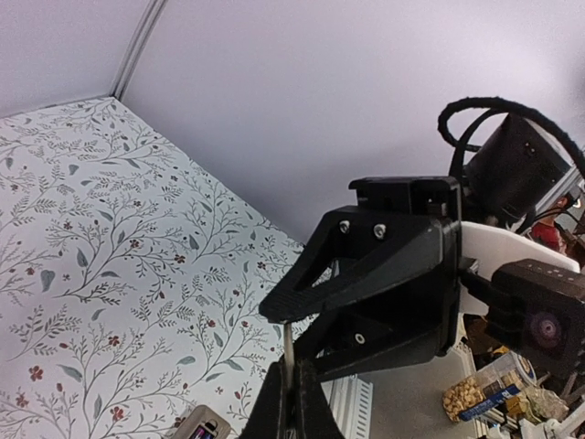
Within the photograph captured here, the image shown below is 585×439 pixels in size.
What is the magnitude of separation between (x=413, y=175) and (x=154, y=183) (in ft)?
1.77

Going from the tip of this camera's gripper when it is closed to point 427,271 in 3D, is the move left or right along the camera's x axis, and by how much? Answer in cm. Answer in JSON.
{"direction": "right", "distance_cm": 5.9}

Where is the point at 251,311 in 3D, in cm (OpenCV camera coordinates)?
(-6.0, 15.2, 47.7)

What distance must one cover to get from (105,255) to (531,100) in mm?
857

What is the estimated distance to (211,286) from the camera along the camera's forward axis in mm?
464

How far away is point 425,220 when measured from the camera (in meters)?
0.13

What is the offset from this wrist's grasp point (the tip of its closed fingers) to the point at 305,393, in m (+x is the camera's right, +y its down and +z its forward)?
(0.004, -0.006, -0.022)

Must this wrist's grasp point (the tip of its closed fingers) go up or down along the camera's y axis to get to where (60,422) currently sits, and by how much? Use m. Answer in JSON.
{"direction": "down", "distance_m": 0.151}

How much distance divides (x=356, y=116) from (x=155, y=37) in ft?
1.76

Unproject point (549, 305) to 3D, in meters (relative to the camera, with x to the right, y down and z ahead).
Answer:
(0.092, 0.032, 0.081)

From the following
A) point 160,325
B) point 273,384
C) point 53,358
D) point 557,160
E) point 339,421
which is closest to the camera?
point 273,384

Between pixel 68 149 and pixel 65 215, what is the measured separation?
16.8cm

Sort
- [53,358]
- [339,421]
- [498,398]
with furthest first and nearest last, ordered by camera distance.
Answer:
[498,398] → [339,421] → [53,358]

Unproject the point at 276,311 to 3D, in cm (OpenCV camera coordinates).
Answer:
(-0.5, 3.5, 11.0)

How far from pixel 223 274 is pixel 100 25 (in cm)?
59.3

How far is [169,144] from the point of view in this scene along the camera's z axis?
681 mm

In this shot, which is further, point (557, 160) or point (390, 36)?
point (390, 36)

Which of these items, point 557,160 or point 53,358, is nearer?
point 557,160

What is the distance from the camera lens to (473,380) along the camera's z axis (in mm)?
539

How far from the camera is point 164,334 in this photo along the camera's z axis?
0.36 meters

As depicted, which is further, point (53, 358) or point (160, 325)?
point (160, 325)

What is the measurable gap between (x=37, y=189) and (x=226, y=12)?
53.8 cm

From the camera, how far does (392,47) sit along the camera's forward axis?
555 millimetres

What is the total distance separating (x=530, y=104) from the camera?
20.34 inches

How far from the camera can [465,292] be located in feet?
0.48

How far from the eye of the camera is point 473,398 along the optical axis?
1.667 feet

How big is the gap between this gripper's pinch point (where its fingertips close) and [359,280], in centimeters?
4.2
